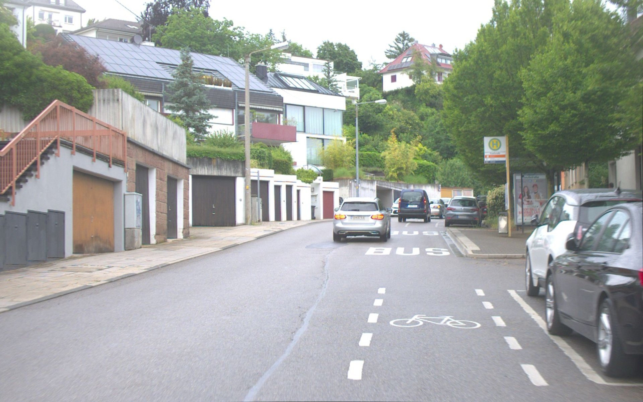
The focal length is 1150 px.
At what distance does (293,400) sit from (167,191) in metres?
27.8

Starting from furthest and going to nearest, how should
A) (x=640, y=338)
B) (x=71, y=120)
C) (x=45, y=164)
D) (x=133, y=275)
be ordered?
(x=71, y=120) → (x=45, y=164) → (x=133, y=275) → (x=640, y=338)

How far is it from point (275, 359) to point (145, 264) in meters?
15.1

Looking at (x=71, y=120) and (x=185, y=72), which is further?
(x=185, y=72)

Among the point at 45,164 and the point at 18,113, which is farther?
the point at 18,113

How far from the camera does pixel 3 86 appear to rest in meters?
31.9

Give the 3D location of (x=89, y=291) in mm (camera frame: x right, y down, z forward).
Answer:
(-3757, 1536, 18788)

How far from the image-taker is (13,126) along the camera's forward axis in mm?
32215

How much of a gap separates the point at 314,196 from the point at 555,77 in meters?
44.1

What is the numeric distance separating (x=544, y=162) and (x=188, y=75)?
43981 millimetres

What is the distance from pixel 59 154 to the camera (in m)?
25.1

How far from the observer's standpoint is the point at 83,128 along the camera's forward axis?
26849 millimetres

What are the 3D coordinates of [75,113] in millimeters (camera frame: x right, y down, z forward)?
(-5599, -1911, 26308)

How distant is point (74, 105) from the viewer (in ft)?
86.4

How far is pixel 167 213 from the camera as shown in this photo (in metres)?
35.5

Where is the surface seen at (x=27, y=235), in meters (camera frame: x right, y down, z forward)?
(-5.88, 0.77, 23.10)

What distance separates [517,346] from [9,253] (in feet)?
43.8

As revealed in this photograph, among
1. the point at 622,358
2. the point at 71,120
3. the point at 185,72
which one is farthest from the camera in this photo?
the point at 185,72

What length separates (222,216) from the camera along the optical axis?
53.2 metres

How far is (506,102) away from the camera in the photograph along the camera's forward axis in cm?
3764

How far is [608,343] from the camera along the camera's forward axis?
375 inches

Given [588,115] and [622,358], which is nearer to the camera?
[622,358]

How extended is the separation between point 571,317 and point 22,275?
12519 mm
